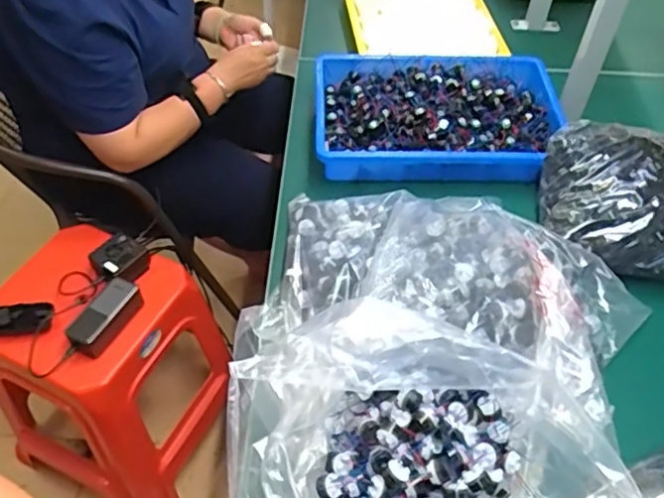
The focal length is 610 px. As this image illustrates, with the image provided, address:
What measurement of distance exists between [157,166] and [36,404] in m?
0.66

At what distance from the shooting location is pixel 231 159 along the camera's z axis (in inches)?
46.39

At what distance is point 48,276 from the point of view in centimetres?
110.2

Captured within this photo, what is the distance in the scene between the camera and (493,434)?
57.5 centimetres

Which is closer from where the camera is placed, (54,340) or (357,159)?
(357,159)

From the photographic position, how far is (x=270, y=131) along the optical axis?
1398 millimetres

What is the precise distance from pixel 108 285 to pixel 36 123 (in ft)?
1.20

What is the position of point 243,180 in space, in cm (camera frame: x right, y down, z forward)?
(-17.5, -13.7, 121.8)

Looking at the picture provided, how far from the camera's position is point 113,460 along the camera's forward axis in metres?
1.18

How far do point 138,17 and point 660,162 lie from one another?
0.88 m

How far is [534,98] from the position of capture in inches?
38.94

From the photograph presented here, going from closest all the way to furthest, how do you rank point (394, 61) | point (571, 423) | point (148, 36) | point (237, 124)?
point (571, 423), point (394, 61), point (148, 36), point (237, 124)

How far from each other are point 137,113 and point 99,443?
60.9cm

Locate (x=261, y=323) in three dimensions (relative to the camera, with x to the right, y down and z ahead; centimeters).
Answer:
(-8.4, 8.9, 73.1)

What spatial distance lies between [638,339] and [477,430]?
373mm

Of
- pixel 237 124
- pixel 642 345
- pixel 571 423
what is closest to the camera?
pixel 571 423

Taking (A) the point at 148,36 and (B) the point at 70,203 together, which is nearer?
(A) the point at 148,36

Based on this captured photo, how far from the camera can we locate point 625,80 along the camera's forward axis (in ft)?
3.62

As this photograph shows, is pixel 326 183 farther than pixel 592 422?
Yes

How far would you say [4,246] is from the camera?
5.808 ft

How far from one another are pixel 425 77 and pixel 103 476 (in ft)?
3.17

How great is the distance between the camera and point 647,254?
0.75 meters

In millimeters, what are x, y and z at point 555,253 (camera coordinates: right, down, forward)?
(251, 5, 689)
